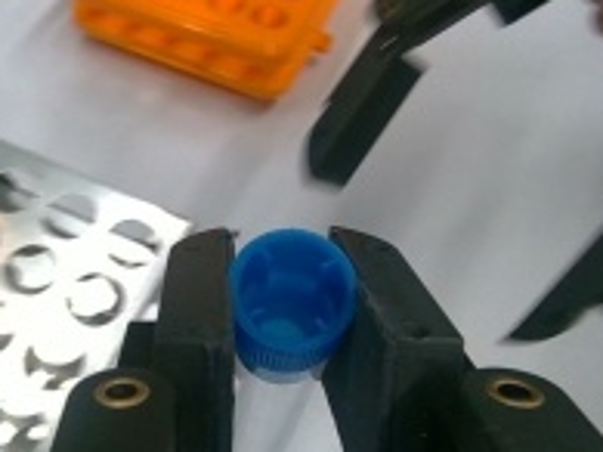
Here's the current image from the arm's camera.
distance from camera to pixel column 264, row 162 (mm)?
337mm

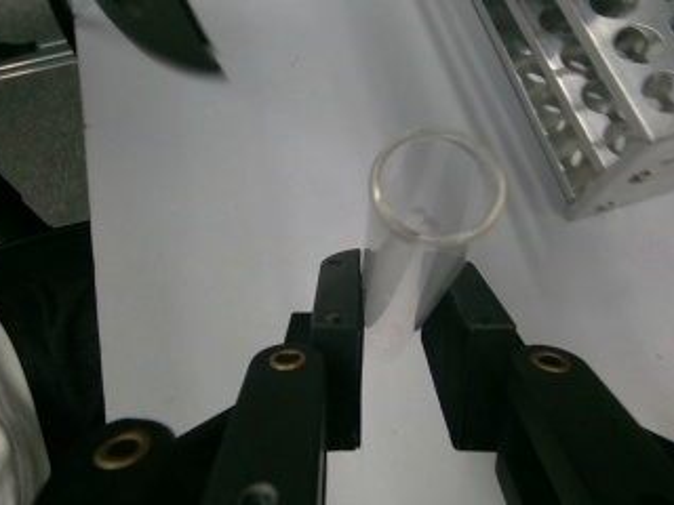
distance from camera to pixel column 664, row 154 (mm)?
174mm

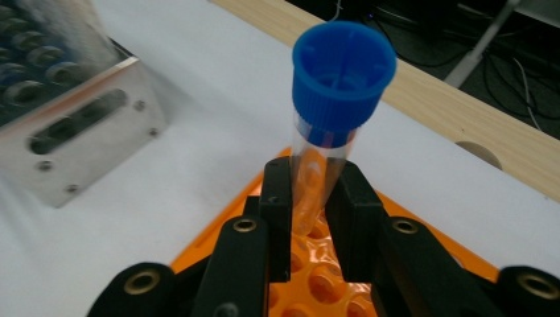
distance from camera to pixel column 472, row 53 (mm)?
1326mm

